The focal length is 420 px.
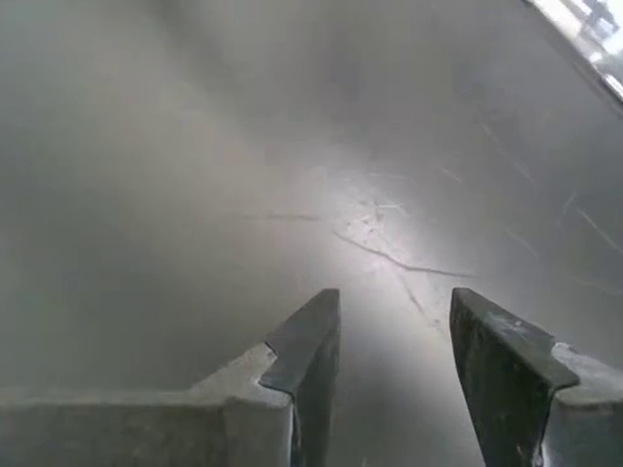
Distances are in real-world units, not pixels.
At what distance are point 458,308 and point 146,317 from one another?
0.145 meters

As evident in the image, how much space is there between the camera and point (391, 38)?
0.784 feet

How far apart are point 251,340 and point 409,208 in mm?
97

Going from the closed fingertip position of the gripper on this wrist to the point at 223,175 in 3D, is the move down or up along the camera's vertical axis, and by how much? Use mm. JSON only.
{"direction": "up", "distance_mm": 48}

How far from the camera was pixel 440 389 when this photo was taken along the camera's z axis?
0.177 m

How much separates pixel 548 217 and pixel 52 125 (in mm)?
254

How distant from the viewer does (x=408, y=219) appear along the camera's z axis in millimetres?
202

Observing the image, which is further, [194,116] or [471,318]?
[194,116]

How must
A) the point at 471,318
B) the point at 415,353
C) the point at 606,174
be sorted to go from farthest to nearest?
the point at 606,174 → the point at 415,353 → the point at 471,318

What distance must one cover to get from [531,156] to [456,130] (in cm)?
4.2

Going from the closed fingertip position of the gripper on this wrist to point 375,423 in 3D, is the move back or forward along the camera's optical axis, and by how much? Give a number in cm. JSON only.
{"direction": "forward", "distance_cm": 6.6}

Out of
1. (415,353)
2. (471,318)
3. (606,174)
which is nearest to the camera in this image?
(471,318)

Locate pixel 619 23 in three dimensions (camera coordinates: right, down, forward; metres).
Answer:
(0.189, -0.129, 0.240)

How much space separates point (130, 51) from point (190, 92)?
0.043 meters

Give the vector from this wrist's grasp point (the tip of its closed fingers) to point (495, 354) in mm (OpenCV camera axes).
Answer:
(13, 3, -33)

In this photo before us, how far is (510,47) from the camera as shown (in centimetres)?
23.6

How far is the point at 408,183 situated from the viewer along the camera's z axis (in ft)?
0.684

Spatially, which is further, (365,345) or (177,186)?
(177,186)

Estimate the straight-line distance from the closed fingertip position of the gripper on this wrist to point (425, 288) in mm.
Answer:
90

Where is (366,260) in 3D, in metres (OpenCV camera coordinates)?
(0.026, 0.013, 0.196)

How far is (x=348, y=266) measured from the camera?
0.195 meters

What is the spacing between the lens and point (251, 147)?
21.7cm

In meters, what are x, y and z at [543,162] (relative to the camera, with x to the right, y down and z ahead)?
(0.122, -0.037, 0.211)

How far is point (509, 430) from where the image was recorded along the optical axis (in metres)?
0.070

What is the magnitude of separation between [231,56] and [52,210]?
120 millimetres

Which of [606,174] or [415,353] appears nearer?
[415,353]

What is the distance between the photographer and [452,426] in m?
0.172
